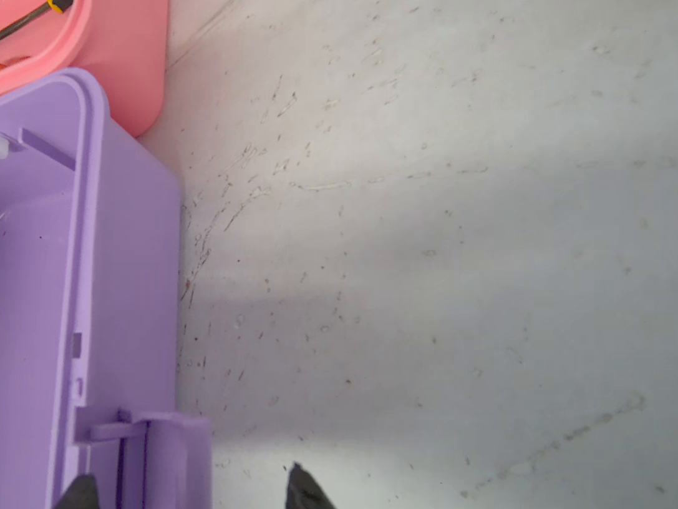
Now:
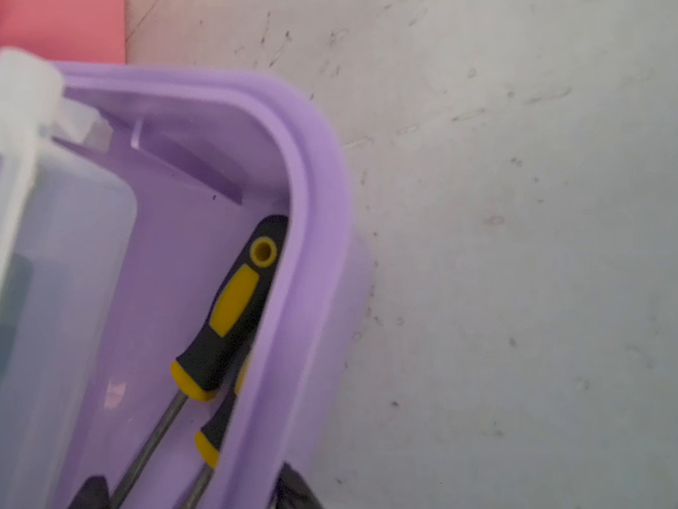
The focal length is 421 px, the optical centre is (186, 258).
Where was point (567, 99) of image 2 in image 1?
[485, 174]
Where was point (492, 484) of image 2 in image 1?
[411, 441]
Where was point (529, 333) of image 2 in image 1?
[446, 334]
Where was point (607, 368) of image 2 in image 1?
[493, 362]
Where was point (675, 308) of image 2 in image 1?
[538, 323]
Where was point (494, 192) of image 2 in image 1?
[431, 232]
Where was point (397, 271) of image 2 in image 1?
[359, 282]
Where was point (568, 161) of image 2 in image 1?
[482, 217]
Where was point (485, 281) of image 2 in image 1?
[420, 295]
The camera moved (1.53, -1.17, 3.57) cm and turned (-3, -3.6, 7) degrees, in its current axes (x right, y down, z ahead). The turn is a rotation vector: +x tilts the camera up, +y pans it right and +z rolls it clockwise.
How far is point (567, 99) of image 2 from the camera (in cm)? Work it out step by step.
In image 1: (485, 174)
Lens distortion: small, but non-square pixels can throw off triangulation
Estimated depth ≈ 10.4 cm
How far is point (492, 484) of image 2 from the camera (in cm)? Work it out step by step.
In image 1: (411, 441)
Lens distortion: small, but non-square pixels can throw off triangulation
Estimated depth ≈ 10.2 cm
